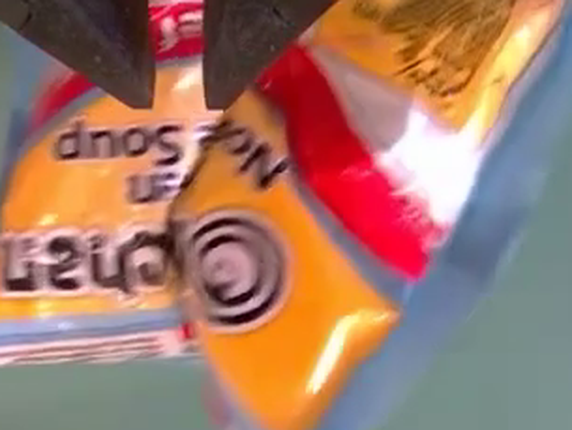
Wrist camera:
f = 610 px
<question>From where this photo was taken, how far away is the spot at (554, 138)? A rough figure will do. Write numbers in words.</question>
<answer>One hundred fifty millimetres.</answer>
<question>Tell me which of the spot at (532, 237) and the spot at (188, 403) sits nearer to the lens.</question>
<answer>The spot at (532, 237).</answer>
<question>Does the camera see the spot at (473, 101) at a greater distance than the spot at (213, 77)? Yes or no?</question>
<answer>Yes.</answer>
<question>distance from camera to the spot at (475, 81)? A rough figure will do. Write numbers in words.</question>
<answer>One hundred twenty-six millimetres.</answer>
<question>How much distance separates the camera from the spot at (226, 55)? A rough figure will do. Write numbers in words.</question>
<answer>Eighty millimetres.</answer>
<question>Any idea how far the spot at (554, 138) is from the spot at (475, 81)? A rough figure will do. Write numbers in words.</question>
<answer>Thirty-six millimetres.</answer>
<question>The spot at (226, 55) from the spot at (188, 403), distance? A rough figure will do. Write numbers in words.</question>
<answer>One hundred forty-four millimetres.</answer>
